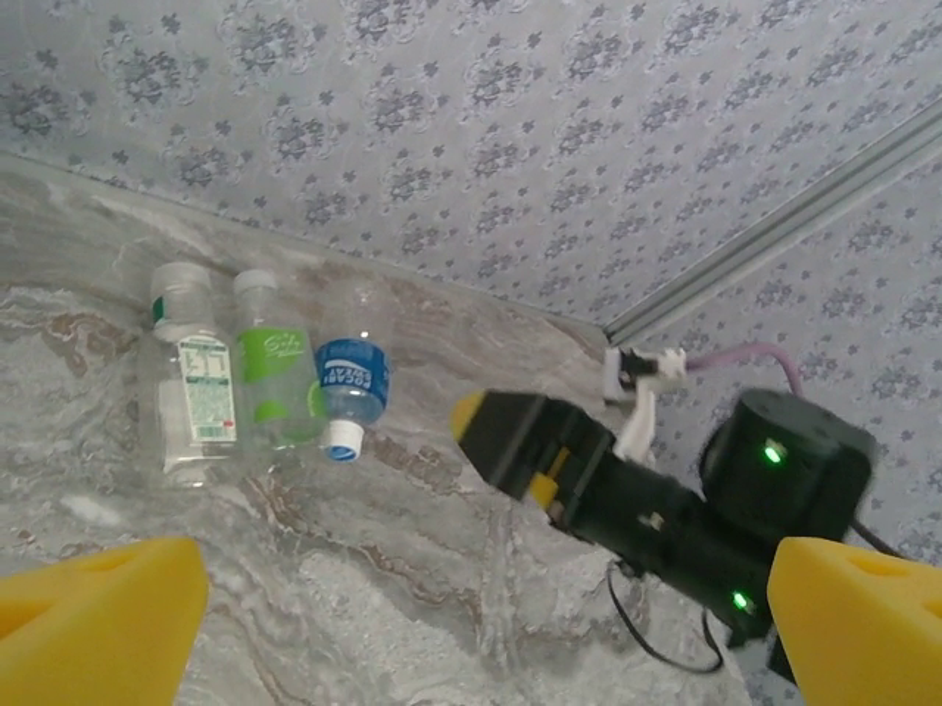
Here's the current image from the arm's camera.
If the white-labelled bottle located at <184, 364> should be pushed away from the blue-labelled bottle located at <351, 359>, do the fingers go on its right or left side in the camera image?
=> right
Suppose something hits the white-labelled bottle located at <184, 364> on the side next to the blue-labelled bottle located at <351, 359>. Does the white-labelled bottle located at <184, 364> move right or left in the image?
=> left
